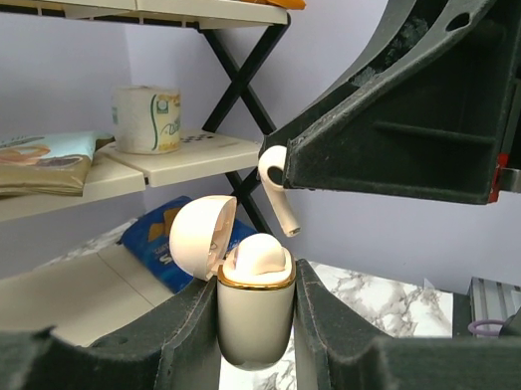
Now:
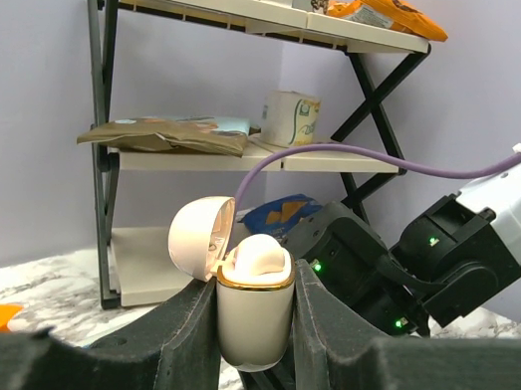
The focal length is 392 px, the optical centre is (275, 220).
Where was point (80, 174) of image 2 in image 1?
out of view
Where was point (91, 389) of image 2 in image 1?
on the gripper
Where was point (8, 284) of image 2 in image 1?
out of view
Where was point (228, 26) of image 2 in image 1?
[39, 12]
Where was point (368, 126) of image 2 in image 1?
[240, 111]
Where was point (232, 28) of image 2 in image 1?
[46, 14]
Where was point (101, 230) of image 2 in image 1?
out of view
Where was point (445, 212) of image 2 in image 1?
moved
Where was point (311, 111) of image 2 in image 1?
[170, 107]
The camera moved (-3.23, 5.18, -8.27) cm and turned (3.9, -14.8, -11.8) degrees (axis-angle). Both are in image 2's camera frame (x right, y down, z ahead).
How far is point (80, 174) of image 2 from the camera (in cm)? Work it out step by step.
Same point in image 1: out of view, so can't triangulate
Depth ≈ 69.6 cm
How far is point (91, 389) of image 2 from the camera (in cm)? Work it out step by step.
Same point in image 1: it moves with the camera, so can't triangulate
Depth ≈ 4.6 cm
